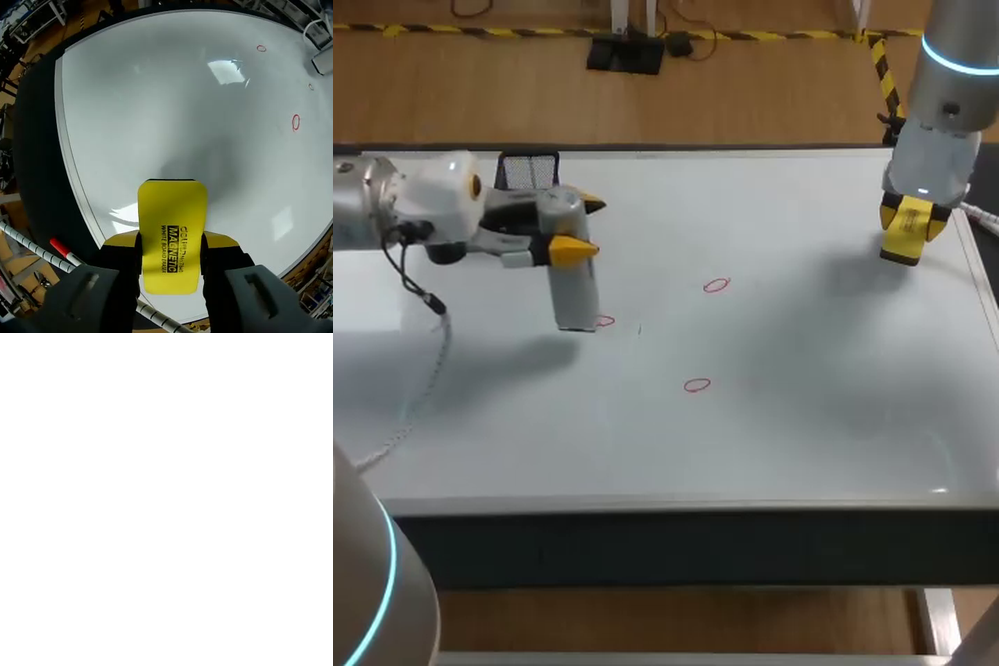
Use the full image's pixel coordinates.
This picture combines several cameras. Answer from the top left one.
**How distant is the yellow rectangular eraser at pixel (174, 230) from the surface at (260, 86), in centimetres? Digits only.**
22.8

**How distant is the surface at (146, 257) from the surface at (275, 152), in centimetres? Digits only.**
19.9

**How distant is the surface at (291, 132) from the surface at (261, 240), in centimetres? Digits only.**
17.3

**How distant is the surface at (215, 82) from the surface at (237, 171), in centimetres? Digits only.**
12.1

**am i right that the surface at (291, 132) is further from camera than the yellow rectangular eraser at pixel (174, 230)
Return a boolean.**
true

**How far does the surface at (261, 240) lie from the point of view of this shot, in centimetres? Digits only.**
15.7

